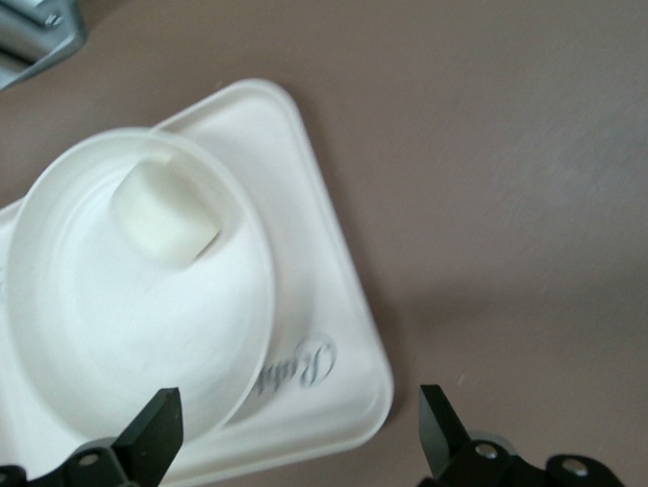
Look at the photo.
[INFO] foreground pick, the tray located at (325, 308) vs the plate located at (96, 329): The tray.
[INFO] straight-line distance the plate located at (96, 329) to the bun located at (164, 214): 0.112 m.
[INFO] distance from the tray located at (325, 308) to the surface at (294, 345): 0.030 m.
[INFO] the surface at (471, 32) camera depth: 0.217 m.
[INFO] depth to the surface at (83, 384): 0.279 m.
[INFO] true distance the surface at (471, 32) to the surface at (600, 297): 0.154 m.
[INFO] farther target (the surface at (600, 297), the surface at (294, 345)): The surface at (294, 345).
